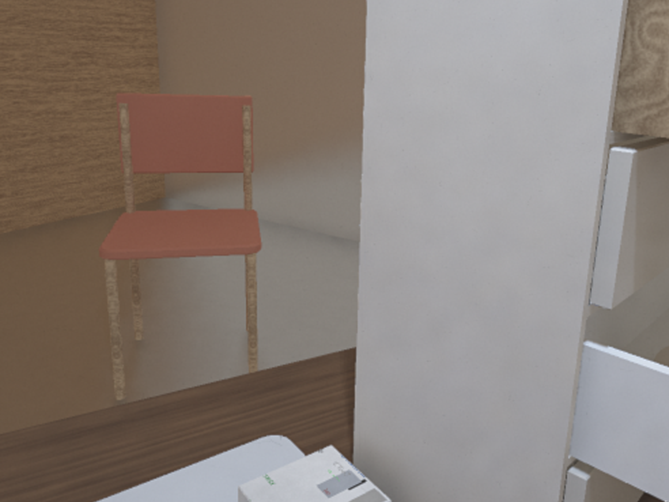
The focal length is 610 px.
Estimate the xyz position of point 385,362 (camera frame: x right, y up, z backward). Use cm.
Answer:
(3.7, -7.9, -43.9)

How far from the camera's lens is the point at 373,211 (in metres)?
0.416

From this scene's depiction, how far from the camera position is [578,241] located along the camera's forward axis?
0.310 metres

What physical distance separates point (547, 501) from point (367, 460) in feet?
0.501

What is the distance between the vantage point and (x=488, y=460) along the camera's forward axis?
0.389 m

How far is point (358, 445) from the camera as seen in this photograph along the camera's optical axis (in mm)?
481

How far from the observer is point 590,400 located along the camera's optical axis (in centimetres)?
33.9

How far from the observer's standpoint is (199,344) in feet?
7.234

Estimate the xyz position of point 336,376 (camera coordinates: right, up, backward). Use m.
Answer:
(0.004, -0.129, -0.644)

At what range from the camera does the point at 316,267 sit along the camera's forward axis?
115.89 inches

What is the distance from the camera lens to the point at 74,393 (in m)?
1.919

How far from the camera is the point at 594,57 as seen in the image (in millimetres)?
282

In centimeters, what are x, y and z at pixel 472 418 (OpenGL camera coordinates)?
(8.9, -10.7, -39.1)
